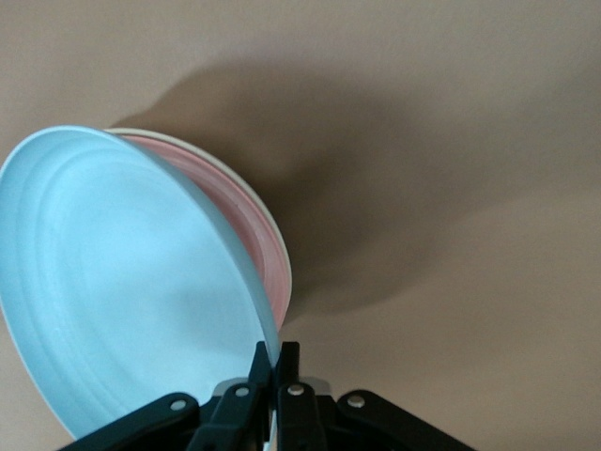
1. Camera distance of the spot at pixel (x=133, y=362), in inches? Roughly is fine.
8 in.
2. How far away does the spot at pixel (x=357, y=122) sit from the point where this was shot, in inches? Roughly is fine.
8 in.
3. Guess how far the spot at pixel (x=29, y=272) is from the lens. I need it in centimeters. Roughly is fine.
20 cm.
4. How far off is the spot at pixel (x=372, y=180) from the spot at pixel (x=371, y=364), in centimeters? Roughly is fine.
16 cm.
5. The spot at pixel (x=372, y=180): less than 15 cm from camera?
No.
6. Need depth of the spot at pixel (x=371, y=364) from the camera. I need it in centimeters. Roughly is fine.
29 cm.
